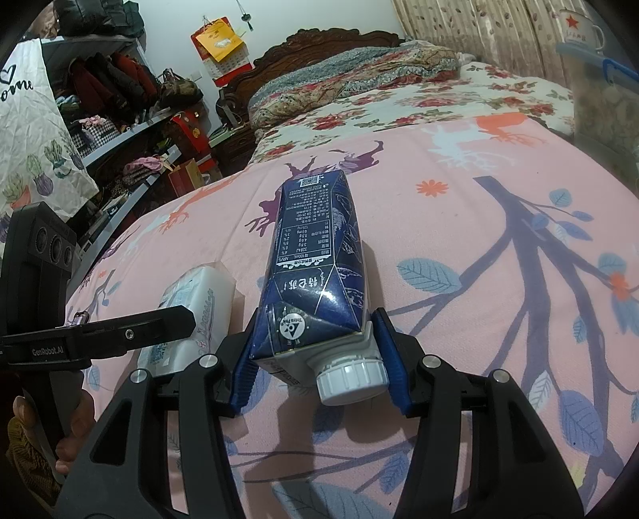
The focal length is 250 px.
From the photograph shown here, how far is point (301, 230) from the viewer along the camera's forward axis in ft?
0.389

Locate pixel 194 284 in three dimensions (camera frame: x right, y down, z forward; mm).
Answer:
(-85, 19, 152)

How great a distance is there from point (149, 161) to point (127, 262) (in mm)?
1341

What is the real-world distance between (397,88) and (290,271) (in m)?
1.371

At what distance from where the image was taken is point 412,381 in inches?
2.69

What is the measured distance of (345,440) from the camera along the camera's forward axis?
98mm

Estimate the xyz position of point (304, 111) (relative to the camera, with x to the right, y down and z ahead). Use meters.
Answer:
(-0.080, -0.783, 1.162)

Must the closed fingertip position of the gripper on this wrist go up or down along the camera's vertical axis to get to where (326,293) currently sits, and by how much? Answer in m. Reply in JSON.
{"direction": "up", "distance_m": 0.023}

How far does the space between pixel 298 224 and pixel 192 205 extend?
419mm

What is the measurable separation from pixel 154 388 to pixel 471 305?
16.1cm

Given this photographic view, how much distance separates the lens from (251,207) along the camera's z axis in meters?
0.319

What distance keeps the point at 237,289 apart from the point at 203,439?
166 millimetres

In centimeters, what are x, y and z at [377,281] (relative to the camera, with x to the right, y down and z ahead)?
(3.9, 1.7, 16.3)

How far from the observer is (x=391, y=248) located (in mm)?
180

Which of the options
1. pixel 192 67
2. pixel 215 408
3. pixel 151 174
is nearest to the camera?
pixel 215 408

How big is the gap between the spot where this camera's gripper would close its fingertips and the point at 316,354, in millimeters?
46

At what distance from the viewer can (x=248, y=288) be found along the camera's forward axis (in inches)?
7.90

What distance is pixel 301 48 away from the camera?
1.566 m

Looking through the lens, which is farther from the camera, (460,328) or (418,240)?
(418,240)

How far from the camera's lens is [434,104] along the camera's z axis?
66.5 cm

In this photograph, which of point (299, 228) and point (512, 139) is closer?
point (299, 228)

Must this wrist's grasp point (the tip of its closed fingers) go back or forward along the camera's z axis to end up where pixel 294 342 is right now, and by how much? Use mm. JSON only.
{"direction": "back", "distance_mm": 47}

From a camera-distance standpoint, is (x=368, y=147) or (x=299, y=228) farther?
(x=368, y=147)

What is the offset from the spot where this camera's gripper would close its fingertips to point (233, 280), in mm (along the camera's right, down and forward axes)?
(-66, -18, 48)

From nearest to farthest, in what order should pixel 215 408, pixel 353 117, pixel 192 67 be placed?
pixel 215 408, pixel 353 117, pixel 192 67

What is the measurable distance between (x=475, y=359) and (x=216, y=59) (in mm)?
2441

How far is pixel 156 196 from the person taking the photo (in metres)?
1.400
